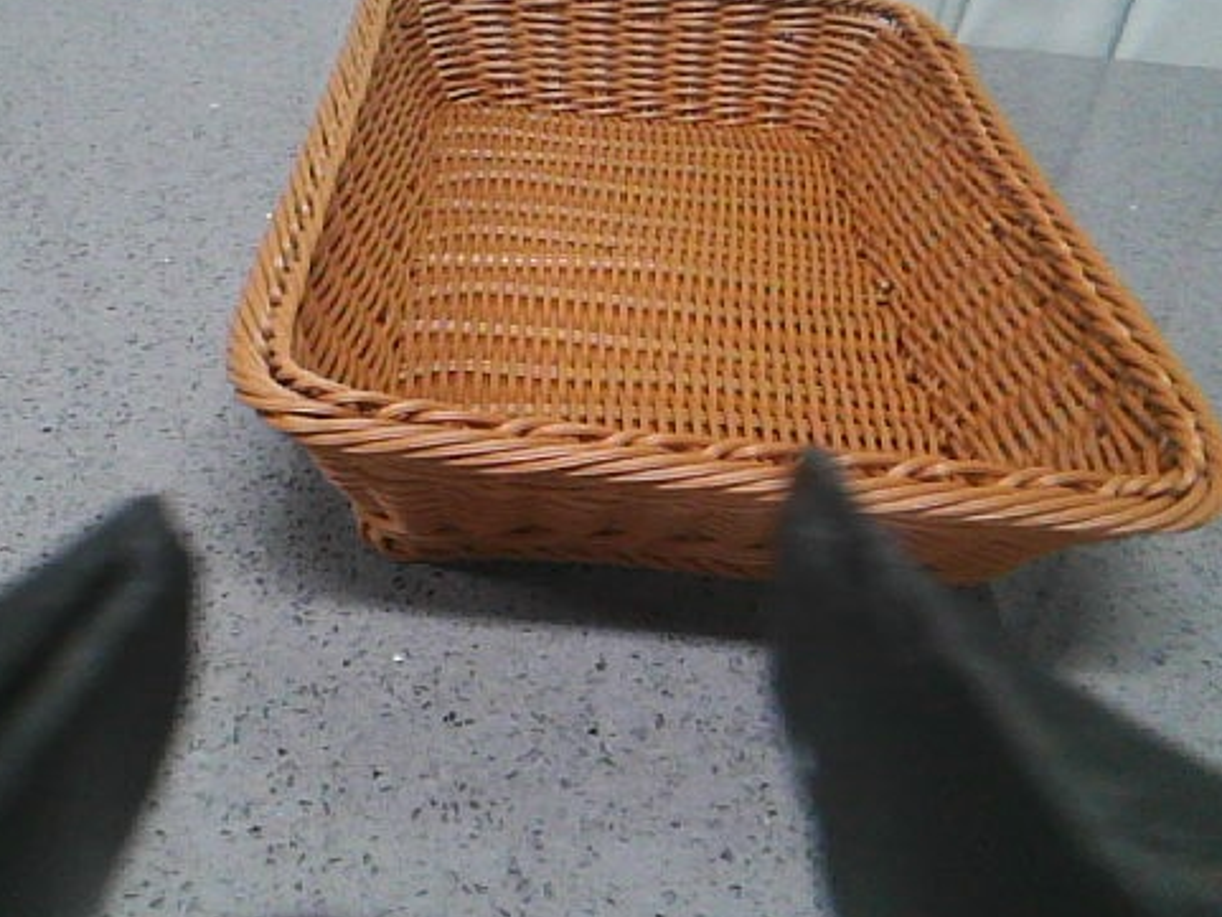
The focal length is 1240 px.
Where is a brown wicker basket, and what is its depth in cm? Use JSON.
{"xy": [715, 245], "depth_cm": 46.8}
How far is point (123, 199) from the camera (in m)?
0.476
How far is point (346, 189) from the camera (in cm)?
38.8
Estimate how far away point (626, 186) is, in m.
0.500
